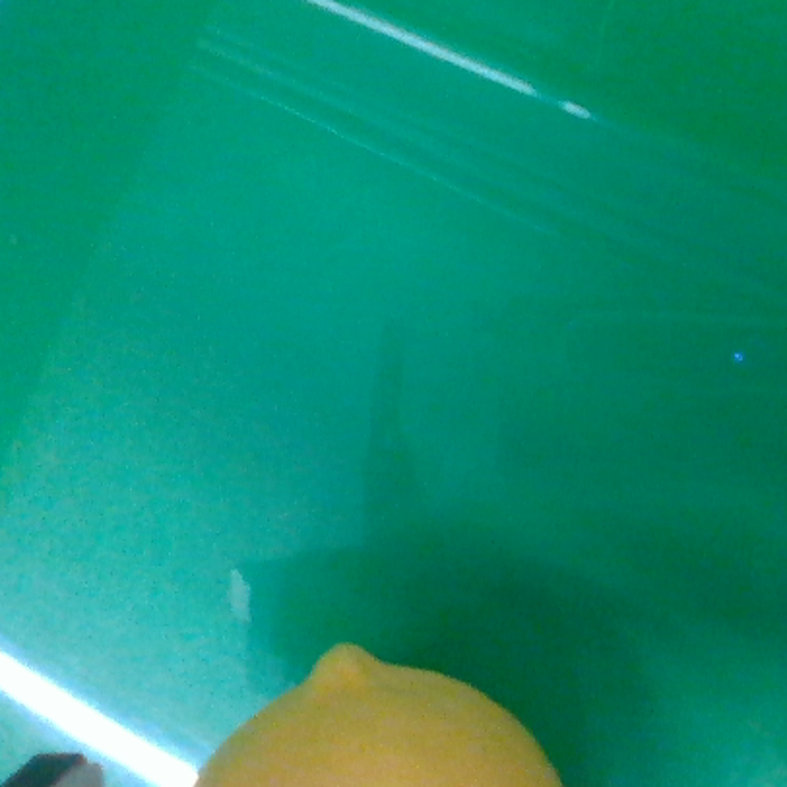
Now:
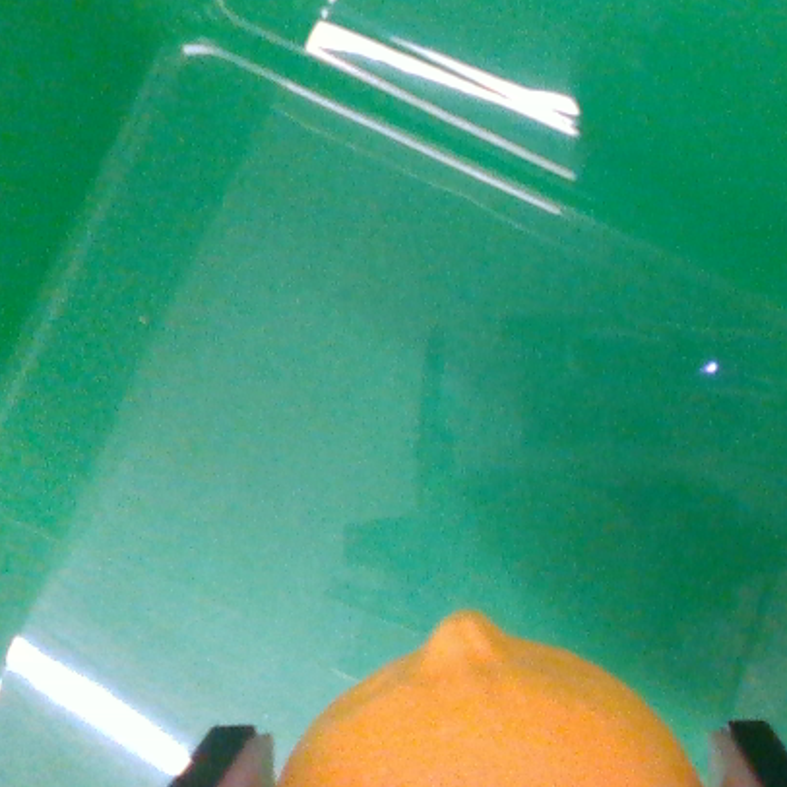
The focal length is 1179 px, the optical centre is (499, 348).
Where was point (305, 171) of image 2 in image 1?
[211, 49]
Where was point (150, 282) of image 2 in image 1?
[26, 190]
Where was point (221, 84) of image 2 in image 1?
out of view
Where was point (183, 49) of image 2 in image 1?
out of view
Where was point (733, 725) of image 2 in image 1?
on the gripper
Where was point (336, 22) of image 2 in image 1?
out of view
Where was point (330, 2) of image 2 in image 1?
out of view
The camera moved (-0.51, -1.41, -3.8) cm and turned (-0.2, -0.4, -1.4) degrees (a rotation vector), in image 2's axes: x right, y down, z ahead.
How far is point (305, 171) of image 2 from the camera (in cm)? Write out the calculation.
In image 1: (211, 49)
Lens distortion: small
Corrected for the turn = (211, 49) rotated by (0.2, 0.4, 1.4) degrees = (227, 38)
Shift in y = 38 - 171 = -133 px
Pixels from centre = 38 - 348 = -310 px
Depth = (focal length · move down - pixels from centre · move ahead) / shift = (1179 · (-1.41) - (-310) · (-3.8)) / (-133) = (-1662.39 - 1178) / (-133) = -2840.39 / (-133) = 21.4 cm
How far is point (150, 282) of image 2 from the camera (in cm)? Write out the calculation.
In image 1: (26, 190)
Lens distortion: small
Corrected for the turn = (26, 190) rotated by (0.2, 0.4, 1.4) degrees = (39, 175)
Shift in x = 39 - 150 = -111 px
Pixels from centre = 39 - 499 = -460 px
Depth = (focal length · move right - pixels from centre · move ahead) / shift = (1179 · (-0.51) - (-460) · (-3.8)) / (-111) = (-601.29 - 1748) / (-111) = -2349.29 / (-111) = 21.2 cm
